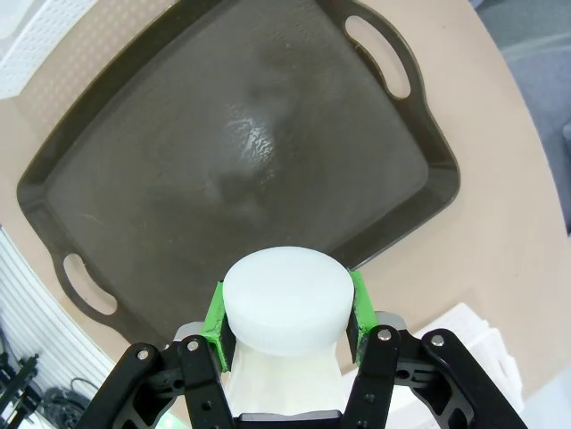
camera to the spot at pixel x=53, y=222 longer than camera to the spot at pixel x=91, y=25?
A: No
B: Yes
B
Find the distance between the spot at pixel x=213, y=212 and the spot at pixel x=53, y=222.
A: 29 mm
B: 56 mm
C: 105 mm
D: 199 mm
D
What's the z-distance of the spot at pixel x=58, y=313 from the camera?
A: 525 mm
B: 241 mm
A
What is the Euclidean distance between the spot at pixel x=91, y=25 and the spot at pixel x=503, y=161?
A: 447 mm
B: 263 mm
A
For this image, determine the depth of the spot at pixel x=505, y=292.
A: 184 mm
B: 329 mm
B
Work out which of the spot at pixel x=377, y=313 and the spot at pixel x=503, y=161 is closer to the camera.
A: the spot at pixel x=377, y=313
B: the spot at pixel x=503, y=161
A
